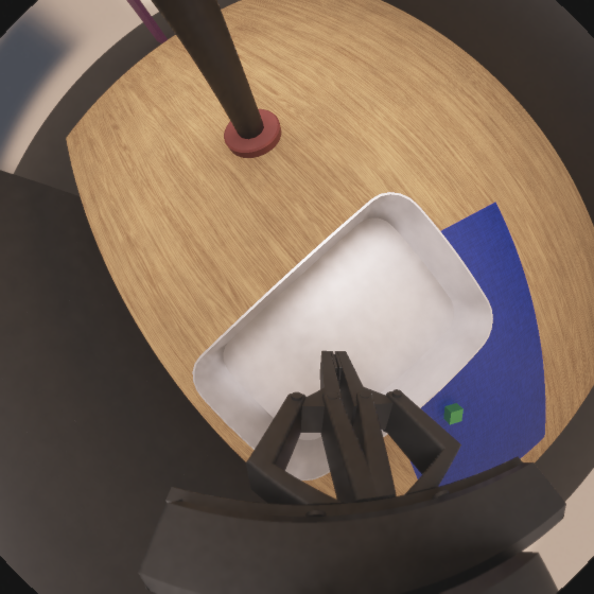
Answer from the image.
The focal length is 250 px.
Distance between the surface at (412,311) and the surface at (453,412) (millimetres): 178 mm
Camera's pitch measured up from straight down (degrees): 6°
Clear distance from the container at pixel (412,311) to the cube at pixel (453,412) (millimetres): 103 mm
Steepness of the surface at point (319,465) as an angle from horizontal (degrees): 90°
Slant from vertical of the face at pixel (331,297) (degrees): 90°
